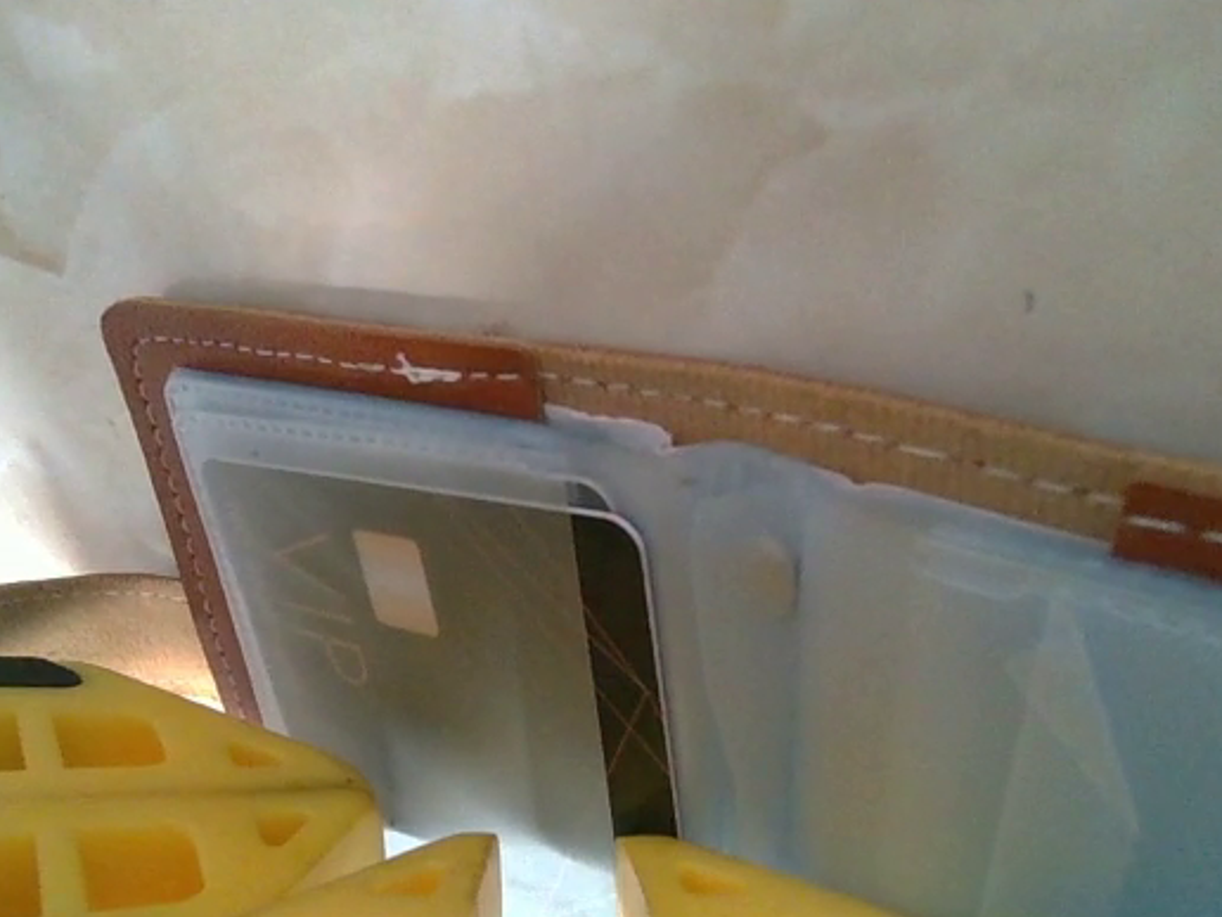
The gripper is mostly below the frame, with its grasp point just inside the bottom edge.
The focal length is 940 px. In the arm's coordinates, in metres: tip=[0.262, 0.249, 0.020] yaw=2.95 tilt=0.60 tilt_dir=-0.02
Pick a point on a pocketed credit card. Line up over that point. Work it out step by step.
Pocketed credit card: at (460, 643)
Going straight down, the gripper lands at: (599, 833)
Gap right in the picture ≈ -0.017 m
Gap up in the picture ≈ 0.018 m
Picture right, in the arm's axes = (cos(yaw), sin(yaw)) = (cos(2.95), sin(2.95)) = (-0.982, 0.190)
Picture up, in the arm's axes = (-sin(yaw), cos(yaw)) = (-0.190, -0.982)
Move = gap right × picture right + gap up × picture up = -0.017 × (-0.982, 0.190) + 0.018 × (-0.190, -0.982) = (0.013, -0.021) m
Target = tip + move = (0.262, 0.249) + (0.013, -0.021) = (0.275, 0.228) m
Distance to move = √(0.013² + (-0.021)²) = 0.025 m
Lined up before the move (within 0.02 m)? 0.025 ≥ 0.02, so no
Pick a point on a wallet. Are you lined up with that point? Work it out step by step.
Wallet: at (962, 669)
Going straight down, the gripper lands at: (599, 833)
Gap right in the picture ≈ 0.030 m
Gap up in the picture ≈ 0.035 m
Picture right, in the arm's axes = (cos(yaw), sin(yaw)) = (cos(2.95), sin(2.95)) = (-0.982, 0.190)
Picture up, in the arm's axes = (-sin(yaw), cos(yaw)) = (-0.190, -0.982)
Move = gap right × picture right + gap up × picture up = 0.030 × (-0.982, 0.190) + 0.035 × (-0.190, -0.982) = (-0.036, -0.029) m
Target = tip + move = (0.262, 0.249) + (-0.036, -0.029) = (0.226, 0.220) m
Distance to move = √((-0.036)² + (-0.029)²) = 0.046 m
Lined up (within 0.02 m)? 0.046 ≥ 0.02, so no
